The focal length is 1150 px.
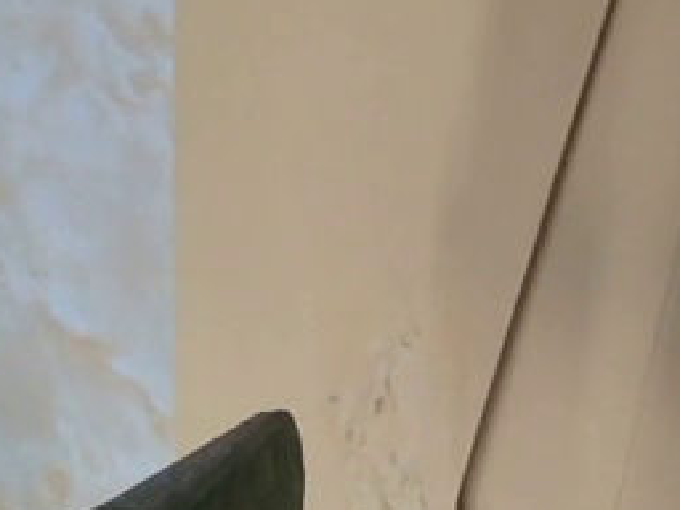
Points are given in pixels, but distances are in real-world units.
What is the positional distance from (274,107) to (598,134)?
7.0cm

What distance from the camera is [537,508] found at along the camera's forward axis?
0.632ft

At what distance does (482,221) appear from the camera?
0.183m

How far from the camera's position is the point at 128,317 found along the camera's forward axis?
27.0cm

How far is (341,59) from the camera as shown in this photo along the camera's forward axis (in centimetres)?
19.6

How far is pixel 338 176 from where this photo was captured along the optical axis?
20.5 centimetres

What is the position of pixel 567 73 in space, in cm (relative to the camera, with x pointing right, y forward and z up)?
(3.2, 16.2, 2.6)

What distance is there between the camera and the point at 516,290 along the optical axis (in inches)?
7.13

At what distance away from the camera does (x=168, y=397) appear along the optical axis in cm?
26.8

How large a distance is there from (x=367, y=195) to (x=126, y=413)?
0.110 m

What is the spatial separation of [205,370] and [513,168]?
103 mm

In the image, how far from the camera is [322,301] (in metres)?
0.219

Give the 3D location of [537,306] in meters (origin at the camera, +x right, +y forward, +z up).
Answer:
(0.031, 0.180, -0.008)

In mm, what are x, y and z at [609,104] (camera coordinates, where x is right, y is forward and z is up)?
(38, 158, 21)

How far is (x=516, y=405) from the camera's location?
18.9cm

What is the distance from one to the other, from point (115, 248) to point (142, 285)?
0.40 inches

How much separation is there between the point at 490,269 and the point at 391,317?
27 mm

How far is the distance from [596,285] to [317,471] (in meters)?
0.087
